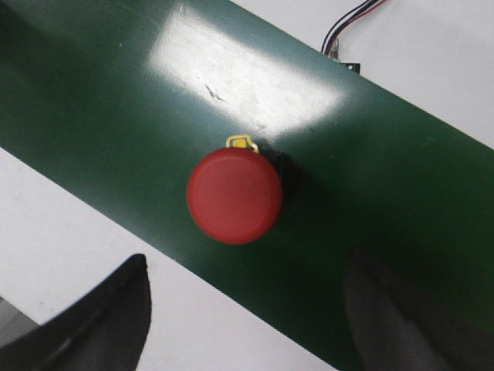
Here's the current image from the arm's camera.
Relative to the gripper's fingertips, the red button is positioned 7 millimetres left, 17 millimetres up and 32 millimetres forward.
